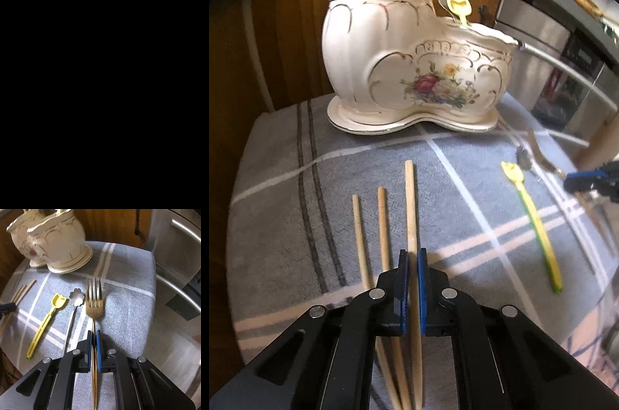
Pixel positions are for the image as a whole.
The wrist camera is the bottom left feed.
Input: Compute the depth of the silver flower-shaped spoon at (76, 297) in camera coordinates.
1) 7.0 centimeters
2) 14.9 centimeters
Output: 2
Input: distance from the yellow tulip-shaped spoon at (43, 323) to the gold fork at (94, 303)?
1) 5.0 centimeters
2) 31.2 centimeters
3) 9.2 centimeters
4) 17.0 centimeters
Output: 3
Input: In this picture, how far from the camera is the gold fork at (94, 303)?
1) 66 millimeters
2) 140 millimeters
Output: 2
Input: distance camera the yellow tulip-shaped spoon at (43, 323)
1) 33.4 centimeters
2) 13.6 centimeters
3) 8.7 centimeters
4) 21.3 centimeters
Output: 2
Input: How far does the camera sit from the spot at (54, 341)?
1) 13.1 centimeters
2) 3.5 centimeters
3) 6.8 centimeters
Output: 1
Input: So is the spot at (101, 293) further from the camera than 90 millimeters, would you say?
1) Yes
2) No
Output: 1
